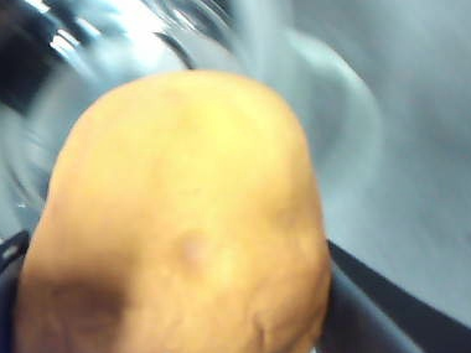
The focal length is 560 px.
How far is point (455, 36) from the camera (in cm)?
34.3
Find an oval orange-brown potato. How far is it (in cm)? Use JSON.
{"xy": [177, 268], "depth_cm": 8.4}
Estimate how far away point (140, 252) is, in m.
0.09
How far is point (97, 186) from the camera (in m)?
0.09
